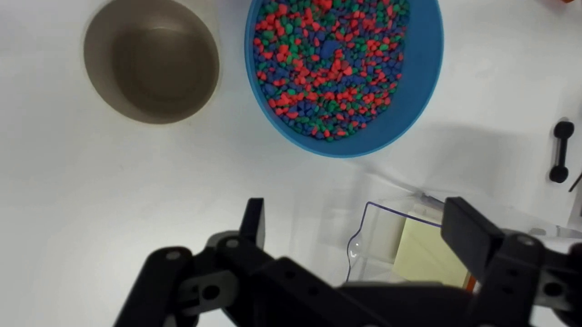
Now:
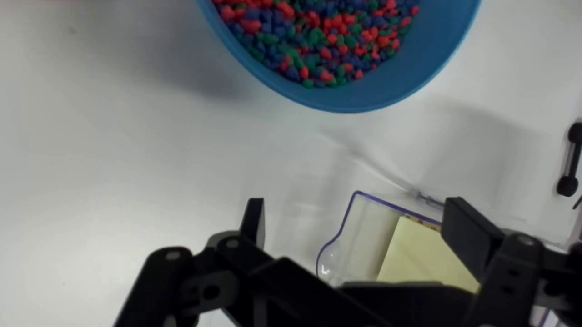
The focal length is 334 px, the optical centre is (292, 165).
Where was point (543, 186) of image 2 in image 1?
[535, 177]
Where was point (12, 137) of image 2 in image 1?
[160, 187]
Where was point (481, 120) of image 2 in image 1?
[469, 133]
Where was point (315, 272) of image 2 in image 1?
[349, 256]
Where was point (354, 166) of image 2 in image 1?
[370, 179]
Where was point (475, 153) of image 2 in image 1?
[468, 158]
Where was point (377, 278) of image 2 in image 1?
[395, 259]
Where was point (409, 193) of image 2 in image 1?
[415, 194]
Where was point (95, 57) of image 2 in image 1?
[201, 135]
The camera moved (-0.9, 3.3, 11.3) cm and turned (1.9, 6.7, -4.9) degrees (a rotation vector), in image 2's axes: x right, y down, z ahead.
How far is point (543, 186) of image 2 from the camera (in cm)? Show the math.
Same point in image 1: (535, 177)
Lens distortion: small
Without the rotation = (535, 177) rotated by (-1.9, -6.7, 4.9) degrees = (478, 205)
Shift in x = 478 - 543 = -65 px
Pixels from centre = 478 - 292 = 186 px
Depth = (focal length * move right - pixels from centre * move ahead) / shift = (334 * (-0.9) - 186 * 11.3) / (-65) = (-300.6 - 2101.8) / (-65) = -2402.4 / (-65) = 37.0 cm
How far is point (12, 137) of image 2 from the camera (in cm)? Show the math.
Same point in image 1: (160, 187)
Lens distortion: small
Without the rotation = (160, 187) rotated by (-1.9, -6.7, 4.9) degrees = (110, 186)
Shift in x = 110 - 12 = 98 px
Pixels from centre = 110 - 292 = -182 px
Depth = (focal length * move right - pixels from centre * move ahead) / shift = (334 * (-0.9) - (-182) * 11.3) / 98 = (-300.6 - (-2056.6)) / 98 = 1756 / 98 = 17.9 cm
